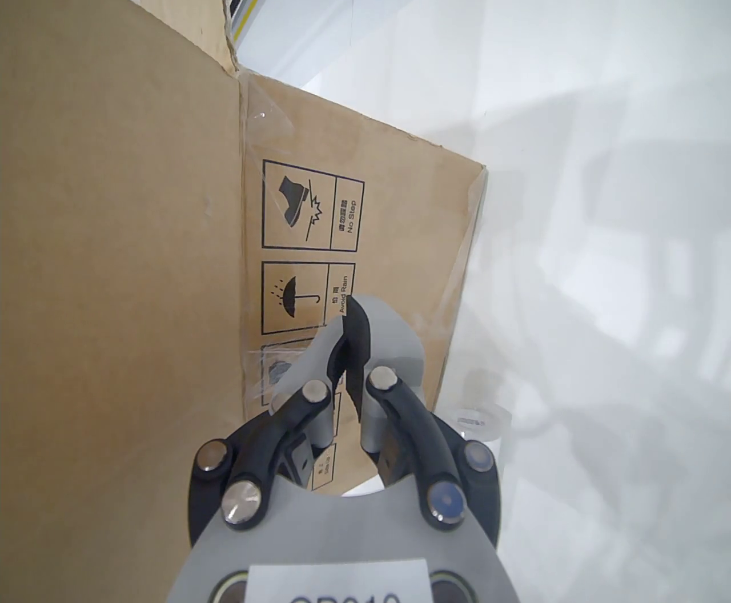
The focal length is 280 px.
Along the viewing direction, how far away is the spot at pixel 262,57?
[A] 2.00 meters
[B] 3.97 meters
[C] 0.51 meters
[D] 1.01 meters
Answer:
[A] 2.00 meters
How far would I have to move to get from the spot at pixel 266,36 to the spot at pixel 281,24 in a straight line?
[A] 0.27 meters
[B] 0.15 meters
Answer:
[A] 0.27 meters
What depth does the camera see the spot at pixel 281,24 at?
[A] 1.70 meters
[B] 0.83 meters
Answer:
[A] 1.70 meters
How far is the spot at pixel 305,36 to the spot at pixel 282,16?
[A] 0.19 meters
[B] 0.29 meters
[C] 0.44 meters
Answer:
[C] 0.44 meters
